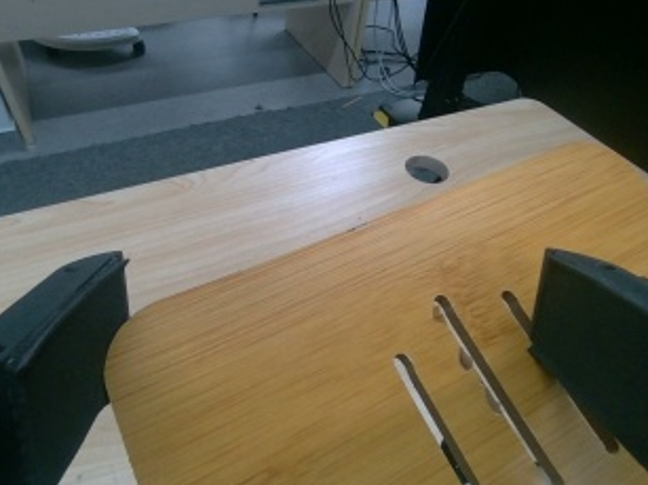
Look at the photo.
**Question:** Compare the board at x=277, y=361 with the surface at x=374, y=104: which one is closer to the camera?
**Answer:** the board at x=277, y=361

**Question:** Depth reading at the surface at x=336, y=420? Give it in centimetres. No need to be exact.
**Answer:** 8 cm

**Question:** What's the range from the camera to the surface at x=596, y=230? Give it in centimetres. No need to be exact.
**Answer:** 11 cm

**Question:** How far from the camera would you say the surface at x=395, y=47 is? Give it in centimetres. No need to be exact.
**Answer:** 192 cm

